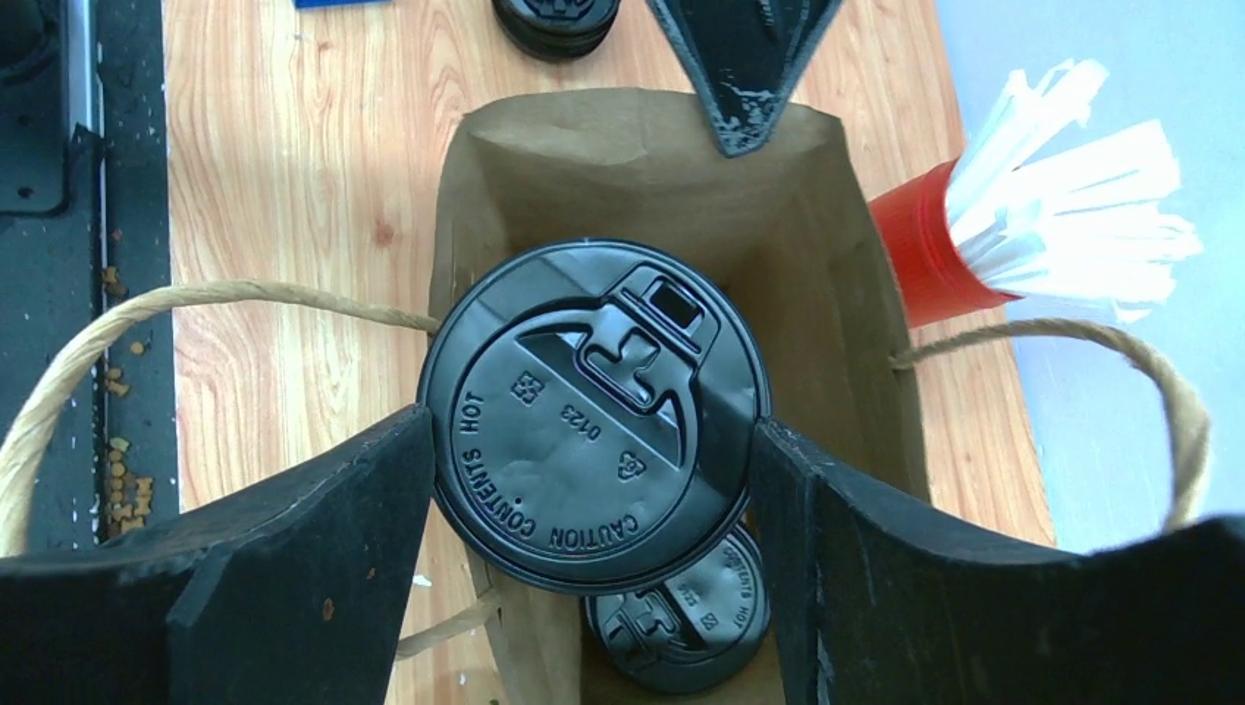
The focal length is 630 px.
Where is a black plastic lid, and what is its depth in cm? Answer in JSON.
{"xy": [593, 388], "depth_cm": 14.9}
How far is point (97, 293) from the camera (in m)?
0.336
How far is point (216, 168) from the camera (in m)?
0.369
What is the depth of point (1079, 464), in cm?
58.5
